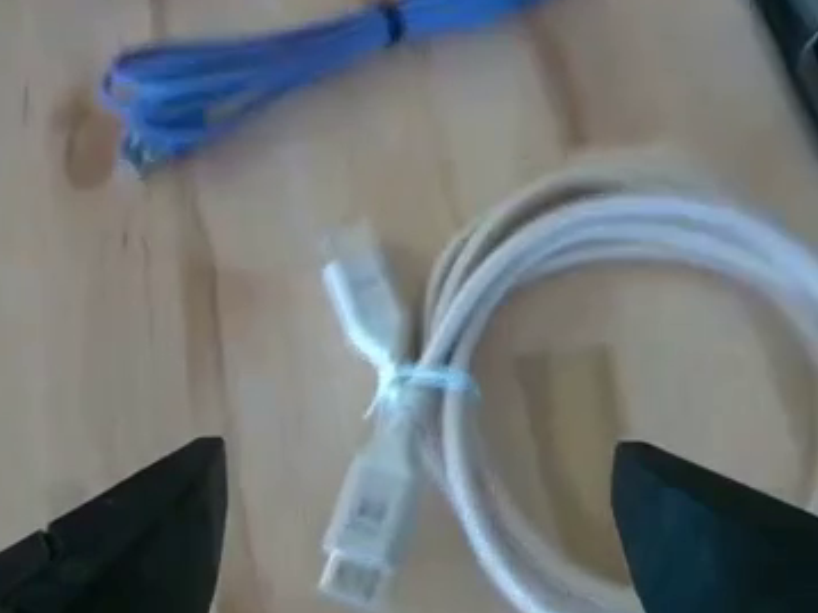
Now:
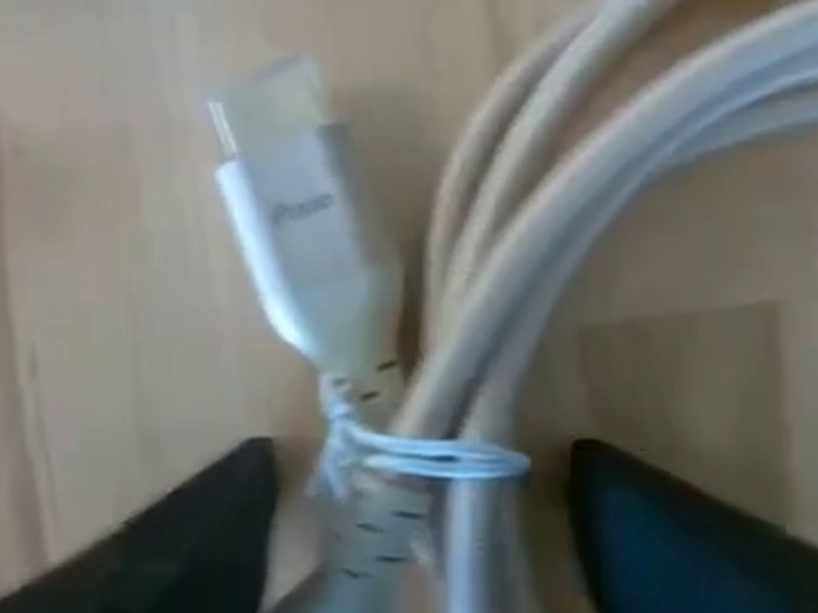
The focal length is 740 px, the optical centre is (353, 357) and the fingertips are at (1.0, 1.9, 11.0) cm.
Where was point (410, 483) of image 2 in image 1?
[425, 390]
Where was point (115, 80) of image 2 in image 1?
[273, 240]
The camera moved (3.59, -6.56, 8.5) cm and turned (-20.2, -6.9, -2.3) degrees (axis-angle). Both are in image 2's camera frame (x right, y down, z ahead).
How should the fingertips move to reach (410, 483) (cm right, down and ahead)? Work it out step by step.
Same point in image 1: (425, 390)
Lens distortion: small
Without the rotation = (425, 390) rotated by (20.2, 6.9, 2.3) degrees = (527, 124)
Parallax in y = 124 - 483 = -359 px
Pixels from centre = 124 - 357 = -233 px
Depth = (focal length * move down - pixels from centre * move ahead) / parallax = (740 * (-6.56) - (-233) * 8.5) / (-359) = (-4854.4 - (-1980.5)) / (-359) = -2873.9 / (-359) = 8.0 cm
Right of the camera = (x - centre x) * depth / focal length = (410 - 353) * 8.0 / 740 = 0.6 cm
Down from the camera = (y - centre y) * depth / focal length = (483 - 357) * 8.0 / 740 = 1.4 cm
Offset = (right, down, depth) - fingertips = (0.6, 1.4, 8.0) - (1.0, 1.9, 11.0) = (-0.4, -0.5, -3.0) cm
If I closed now, would that point be between the fingertips? maybe
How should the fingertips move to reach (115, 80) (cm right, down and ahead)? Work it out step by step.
Same point in image 1: (273, 240)
Lens distortion: small
Without the rotation = (273, 240) rotated by (20.2, 6.9, 2.3) degrees = (370, -57)
Parallax in x = 370 - 115 = 255 px
Pixels from centre = 370 - 353 = 17 px
Depth = (focal length * move right - pixels from centre * move ahead) / parallax = (740 * 3.59 - 17 * 8.5) / 255 = (2656.6 - 144.5) / 255 = 2512.1 / 255 = 9.9 cm
Right of the camera = (x - centre x) * depth / focal length = (115 - 353) * 9.9 / 740 = -3.2 cm
Down from the camera = (y - centre y) * depth / focal length = (80 - 357) * 9.9 / 740 = -3.7 cm
Offset = (right, down, depth) - fingertips = (-3.2, -3.7, 9.9) - (1.0, 1.9, 11.0) = (-4.2, -5.6, -1.1) cm
If I closed now, would that point be between the fingertips? no
